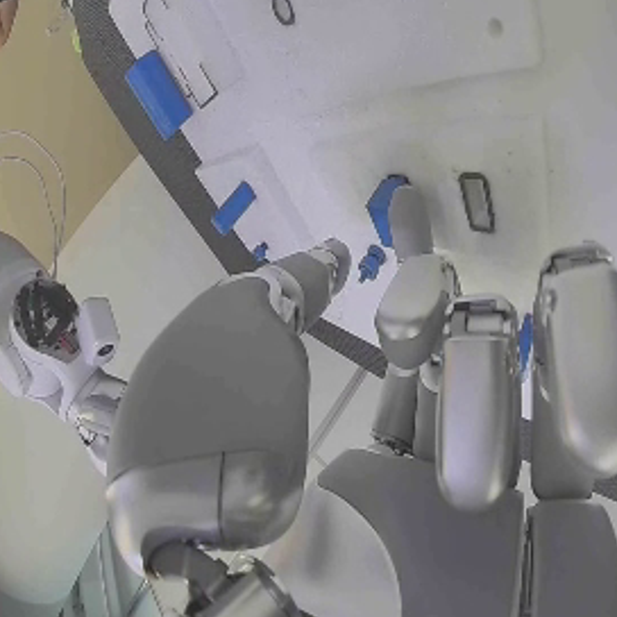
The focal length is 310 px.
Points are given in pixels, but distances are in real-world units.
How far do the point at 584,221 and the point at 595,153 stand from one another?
23 mm

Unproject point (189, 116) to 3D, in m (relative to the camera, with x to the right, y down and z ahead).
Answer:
(-0.109, -0.131, 0.241)

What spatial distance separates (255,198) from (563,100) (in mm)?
214

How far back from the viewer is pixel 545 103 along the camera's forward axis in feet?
0.202

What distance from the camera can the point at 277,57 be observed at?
122mm

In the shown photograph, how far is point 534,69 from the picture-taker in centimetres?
5.8

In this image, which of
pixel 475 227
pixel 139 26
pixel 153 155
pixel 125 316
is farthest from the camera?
pixel 125 316

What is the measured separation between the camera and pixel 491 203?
95mm

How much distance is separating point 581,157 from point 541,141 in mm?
14

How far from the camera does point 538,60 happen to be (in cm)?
5.3

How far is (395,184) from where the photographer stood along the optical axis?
0.394ft

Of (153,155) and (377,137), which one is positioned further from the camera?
(153,155)

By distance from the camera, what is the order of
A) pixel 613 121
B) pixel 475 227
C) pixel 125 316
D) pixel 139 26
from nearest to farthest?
pixel 613 121
pixel 475 227
pixel 139 26
pixel 125 316

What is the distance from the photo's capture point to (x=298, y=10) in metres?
0.095

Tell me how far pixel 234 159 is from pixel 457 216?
0.570 ft

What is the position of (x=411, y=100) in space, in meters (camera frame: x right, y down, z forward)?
(0.036, -0.060, 0.096)

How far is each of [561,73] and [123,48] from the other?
0.412 m

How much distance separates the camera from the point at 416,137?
10.2cm

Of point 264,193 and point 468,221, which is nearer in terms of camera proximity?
point 468,221

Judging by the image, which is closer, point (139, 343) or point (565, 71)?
point (565, 71)

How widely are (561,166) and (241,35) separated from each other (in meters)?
0.154

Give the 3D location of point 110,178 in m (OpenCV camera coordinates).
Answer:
(-0.916, -0.447, 1.208)

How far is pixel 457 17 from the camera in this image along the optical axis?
0.060 metres
